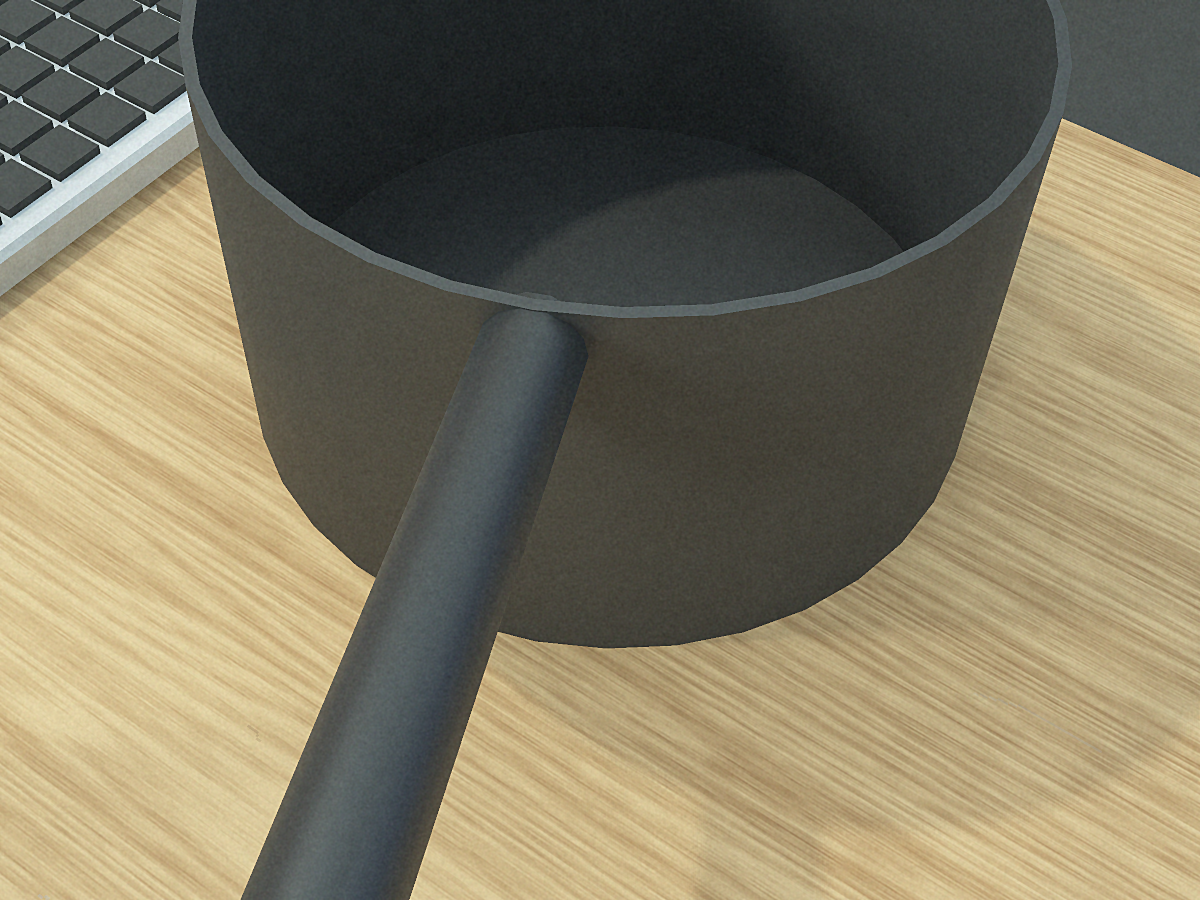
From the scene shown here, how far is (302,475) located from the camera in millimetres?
435

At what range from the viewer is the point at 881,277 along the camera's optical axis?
1.142ft

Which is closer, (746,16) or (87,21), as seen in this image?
(746,16)

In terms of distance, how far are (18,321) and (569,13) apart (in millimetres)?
179

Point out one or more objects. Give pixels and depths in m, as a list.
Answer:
- pot [674, 406]: 0.360 m

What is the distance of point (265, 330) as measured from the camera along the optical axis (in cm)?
40.3

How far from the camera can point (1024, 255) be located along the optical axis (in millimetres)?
522

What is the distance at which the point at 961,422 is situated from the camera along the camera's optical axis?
0.444m

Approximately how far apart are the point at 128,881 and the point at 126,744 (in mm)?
35

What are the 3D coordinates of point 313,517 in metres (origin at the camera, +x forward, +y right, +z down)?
(0.446, -0.072, 0.017)

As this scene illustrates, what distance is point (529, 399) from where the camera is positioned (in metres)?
0.320

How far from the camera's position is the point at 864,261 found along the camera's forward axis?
0.512 m

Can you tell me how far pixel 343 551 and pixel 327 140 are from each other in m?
0.125

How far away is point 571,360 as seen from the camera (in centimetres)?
33.7

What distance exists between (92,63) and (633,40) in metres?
0.165

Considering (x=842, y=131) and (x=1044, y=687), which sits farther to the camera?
(x=842, y=131)

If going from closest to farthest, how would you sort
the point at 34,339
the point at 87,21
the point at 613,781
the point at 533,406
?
1. the point at 533,406
2. the point at 613,781
3. the point at 34,339
4. the point at 87,21

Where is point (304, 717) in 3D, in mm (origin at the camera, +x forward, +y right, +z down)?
(413, -68, 62)
